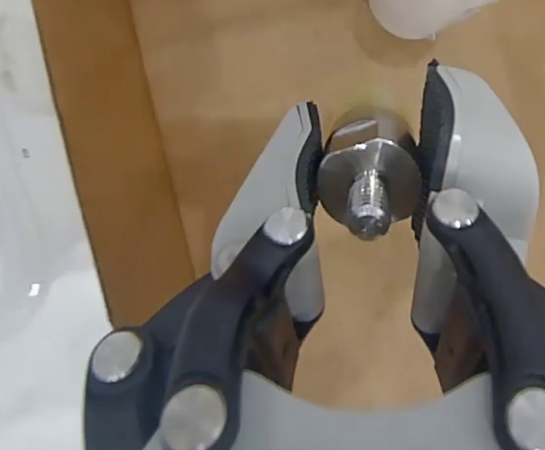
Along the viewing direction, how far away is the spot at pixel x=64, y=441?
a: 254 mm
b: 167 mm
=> a
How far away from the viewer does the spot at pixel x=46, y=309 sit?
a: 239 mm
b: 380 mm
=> a
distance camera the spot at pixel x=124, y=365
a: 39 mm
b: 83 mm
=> b
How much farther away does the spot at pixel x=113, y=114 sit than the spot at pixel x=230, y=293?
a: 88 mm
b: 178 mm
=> a
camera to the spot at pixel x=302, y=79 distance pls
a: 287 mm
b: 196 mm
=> b
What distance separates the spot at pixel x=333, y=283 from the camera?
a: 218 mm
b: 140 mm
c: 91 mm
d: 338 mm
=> a
